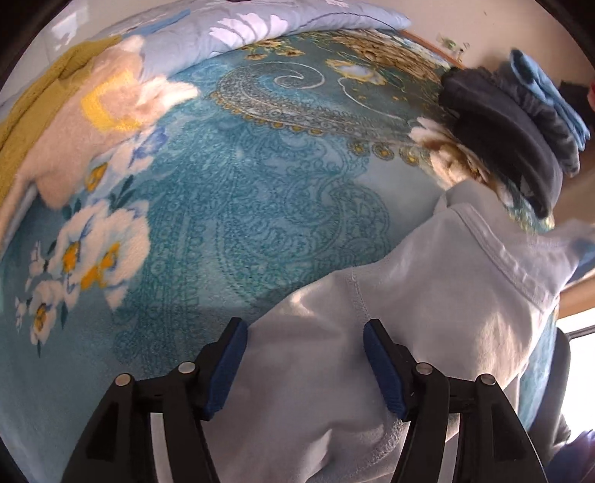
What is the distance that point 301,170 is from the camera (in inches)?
6.34

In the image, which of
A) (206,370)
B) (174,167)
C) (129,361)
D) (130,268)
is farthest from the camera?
(174,167)

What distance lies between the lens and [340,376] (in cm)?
10.1

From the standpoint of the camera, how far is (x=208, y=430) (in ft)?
0.275

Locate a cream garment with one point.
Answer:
(72, 146)

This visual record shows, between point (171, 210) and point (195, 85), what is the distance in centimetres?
16.2

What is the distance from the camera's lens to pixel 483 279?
0.117m

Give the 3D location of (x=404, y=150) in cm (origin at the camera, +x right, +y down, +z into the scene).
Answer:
(9.8, -8.6, 18.9)

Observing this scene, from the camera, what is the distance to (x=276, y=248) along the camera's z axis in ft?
0.445

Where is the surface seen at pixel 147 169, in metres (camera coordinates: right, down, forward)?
(-0.115, -0.058, 0.147)

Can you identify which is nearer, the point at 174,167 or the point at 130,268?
the point at 130,268

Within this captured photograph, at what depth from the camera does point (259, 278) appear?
0.128m

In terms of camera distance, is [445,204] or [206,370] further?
[445,204]

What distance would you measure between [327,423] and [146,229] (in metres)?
0.156

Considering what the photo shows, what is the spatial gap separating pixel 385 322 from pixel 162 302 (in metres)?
0.127

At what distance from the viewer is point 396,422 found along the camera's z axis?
82 mm

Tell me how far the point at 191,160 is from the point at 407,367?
0.599 ft

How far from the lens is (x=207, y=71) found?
0.687 ft
